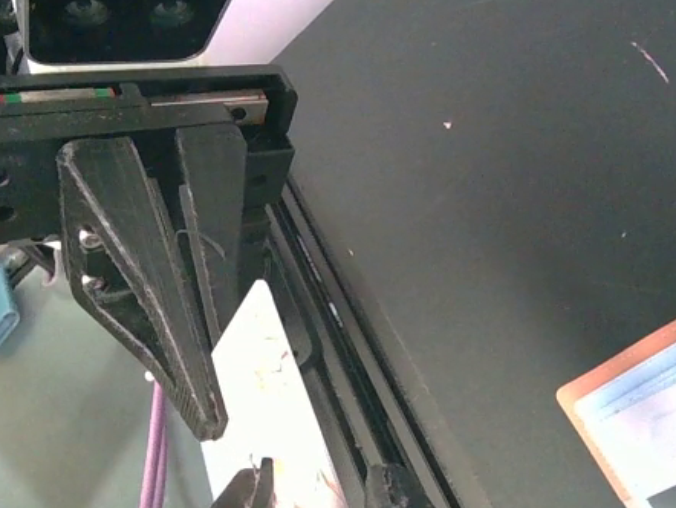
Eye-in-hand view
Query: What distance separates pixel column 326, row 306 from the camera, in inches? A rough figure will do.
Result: around 17 in
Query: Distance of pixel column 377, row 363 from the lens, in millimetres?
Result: around 383 mm
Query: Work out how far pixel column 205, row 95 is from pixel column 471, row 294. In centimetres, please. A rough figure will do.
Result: around 23 cm
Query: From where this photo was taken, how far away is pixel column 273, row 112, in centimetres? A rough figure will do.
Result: around 20 cm
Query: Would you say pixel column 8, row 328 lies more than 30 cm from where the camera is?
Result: yes
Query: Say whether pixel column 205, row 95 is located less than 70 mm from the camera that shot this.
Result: no
